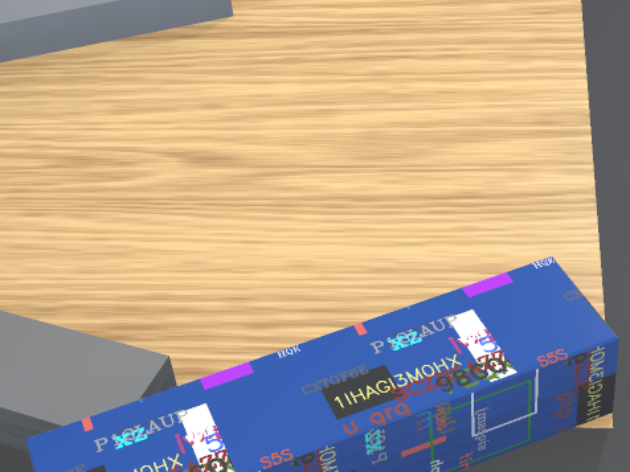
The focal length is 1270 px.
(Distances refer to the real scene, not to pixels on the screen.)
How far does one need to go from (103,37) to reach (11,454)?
0.26 meters

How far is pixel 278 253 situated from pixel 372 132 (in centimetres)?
8.3

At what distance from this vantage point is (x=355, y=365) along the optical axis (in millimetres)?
399

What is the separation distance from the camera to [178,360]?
0.46 meters

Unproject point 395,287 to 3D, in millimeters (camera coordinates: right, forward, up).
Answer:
(30, 477, -19)

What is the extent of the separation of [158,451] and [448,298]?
10.8 centimetres

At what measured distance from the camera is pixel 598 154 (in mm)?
524

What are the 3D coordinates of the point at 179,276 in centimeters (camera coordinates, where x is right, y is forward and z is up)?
(-5.3, 49.3, -1.6)

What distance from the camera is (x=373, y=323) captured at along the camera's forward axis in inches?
16.21

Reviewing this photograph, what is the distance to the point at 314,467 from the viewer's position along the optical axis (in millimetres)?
380

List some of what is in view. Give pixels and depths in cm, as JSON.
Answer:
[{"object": "box", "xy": [323, 427], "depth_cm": 38.1}, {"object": "block", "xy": [33, 377], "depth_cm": 43.0}]

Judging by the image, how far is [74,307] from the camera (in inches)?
19.14

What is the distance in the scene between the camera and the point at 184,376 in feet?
1.49

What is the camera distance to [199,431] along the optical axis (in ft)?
1.26

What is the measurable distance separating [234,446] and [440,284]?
128 mm
